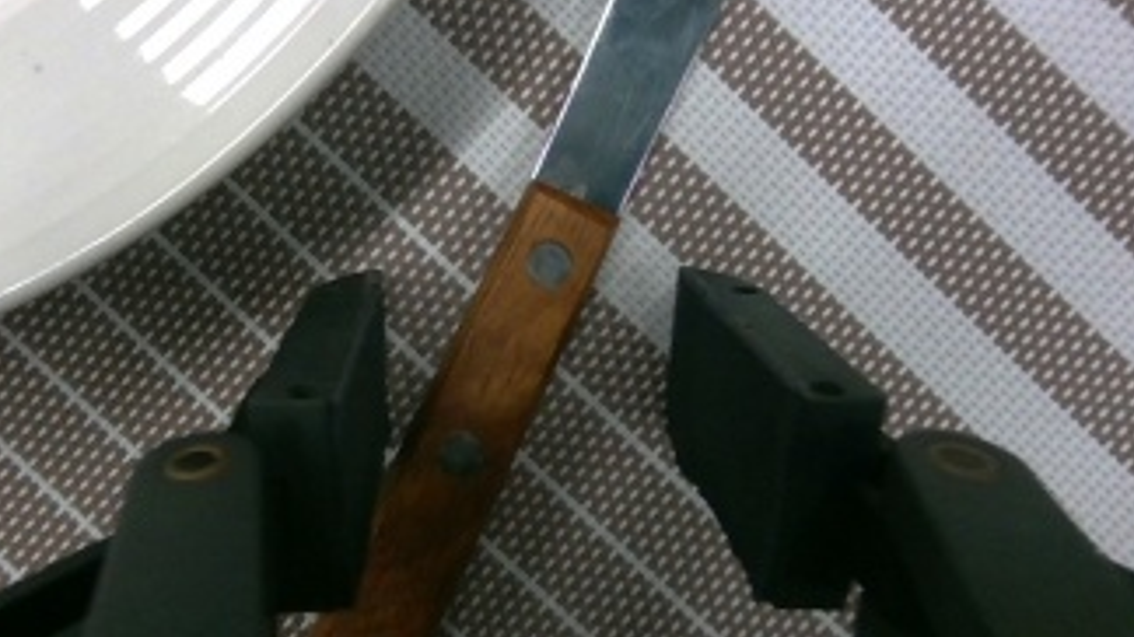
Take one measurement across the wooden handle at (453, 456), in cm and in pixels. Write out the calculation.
Real span ≈ 1.3 cm
Endpoints: (407, 434), (501, 480)
Span in pixels = √((501 − 407)² + (480 − 434)²) = 105 px
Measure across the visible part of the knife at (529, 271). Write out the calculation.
Real span ≈ 1.2 cm
Endpoints: (494, 255), (583, 297)
Span in pixels = √((583 − 494)² + (297 − 255)²) = 98 px
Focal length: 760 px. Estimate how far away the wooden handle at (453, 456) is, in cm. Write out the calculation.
Depth = focal length × real span / span in pixels = 760 × 1.3 / 105 = 9.4 cm
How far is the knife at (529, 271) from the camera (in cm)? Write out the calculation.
Depth = focal length × real span / span in pixels = 760 × 1.2 / 98 = 9.3 cm
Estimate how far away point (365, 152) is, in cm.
11.0
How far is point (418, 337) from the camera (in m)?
0.111
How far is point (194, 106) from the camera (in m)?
0.081
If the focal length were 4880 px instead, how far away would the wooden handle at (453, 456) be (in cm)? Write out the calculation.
Depth = focal length × real span / span in pixels = 4880 × 1.3 / 105 = 60.4 cm
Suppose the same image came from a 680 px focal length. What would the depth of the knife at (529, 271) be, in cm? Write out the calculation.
Depth = focal length × real span / span in pixels = 680 × 1.2 / 98 = 8.3 cm
